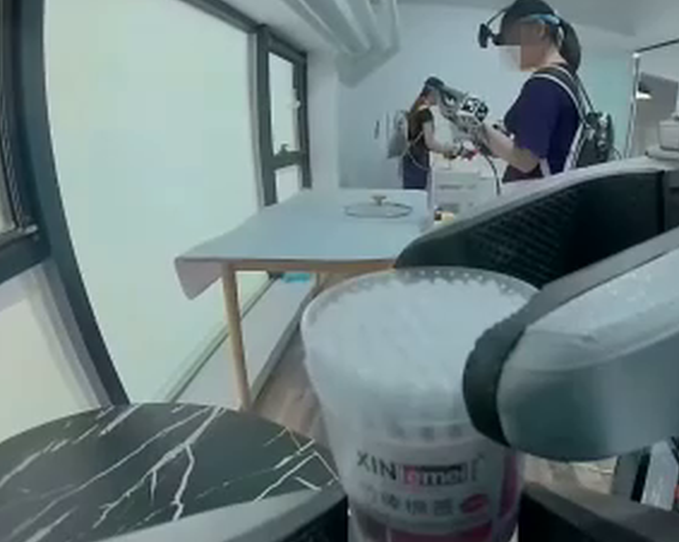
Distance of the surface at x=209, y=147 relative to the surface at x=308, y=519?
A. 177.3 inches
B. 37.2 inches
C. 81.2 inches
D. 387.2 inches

C

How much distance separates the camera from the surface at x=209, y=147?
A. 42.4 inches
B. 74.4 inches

B

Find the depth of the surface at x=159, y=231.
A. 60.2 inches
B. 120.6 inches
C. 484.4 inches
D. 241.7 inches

A

